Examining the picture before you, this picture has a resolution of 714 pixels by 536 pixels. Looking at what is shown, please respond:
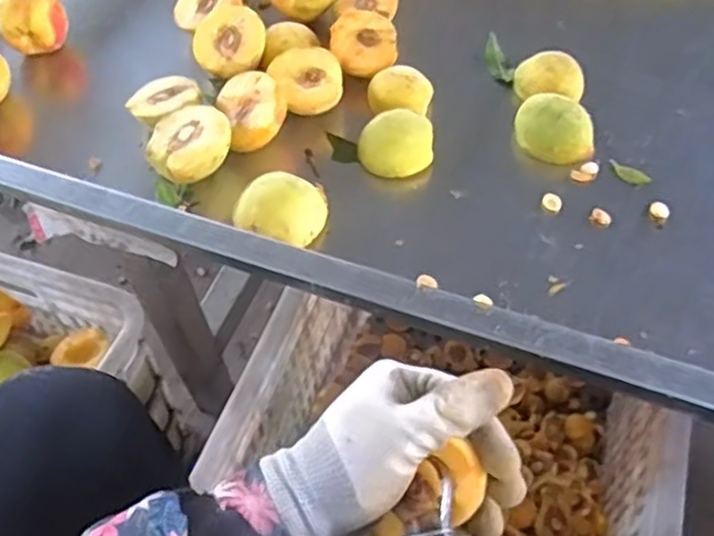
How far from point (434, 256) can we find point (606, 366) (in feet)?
0.498

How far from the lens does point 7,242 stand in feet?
3.390

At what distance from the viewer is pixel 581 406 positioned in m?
0.857

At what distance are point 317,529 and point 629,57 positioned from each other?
51.1cm

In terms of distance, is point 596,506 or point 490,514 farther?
point 596,506

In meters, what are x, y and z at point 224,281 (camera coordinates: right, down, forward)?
(-0.153, 0.016, 0.817)

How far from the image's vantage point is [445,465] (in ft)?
1.099

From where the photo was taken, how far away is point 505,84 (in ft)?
2.020

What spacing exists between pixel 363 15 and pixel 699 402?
41.1cm

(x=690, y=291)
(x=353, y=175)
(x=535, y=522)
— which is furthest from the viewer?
(x=535, y=522)

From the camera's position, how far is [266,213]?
0.503 m

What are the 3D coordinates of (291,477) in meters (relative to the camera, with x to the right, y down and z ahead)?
(-0.031, 0.100, 0.337)

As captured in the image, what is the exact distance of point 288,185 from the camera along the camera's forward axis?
1.680 ft

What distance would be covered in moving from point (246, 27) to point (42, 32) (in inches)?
7.37

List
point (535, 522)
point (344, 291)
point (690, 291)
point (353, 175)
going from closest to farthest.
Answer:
point (344, 291) < point (690, 291) < point (353, 175) < point (535, 522)

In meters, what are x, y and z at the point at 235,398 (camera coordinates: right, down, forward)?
(-0.099, 0.107, 0.579)

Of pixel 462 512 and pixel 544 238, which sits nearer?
pixel 462 512

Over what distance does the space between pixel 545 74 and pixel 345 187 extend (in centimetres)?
19.6

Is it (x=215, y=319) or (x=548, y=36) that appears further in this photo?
(x=215, y=319)

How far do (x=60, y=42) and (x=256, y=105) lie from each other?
9.03 inches

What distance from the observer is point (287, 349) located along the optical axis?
63.9 cm

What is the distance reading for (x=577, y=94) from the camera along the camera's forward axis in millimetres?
592

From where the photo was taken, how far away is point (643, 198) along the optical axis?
53.2 cm
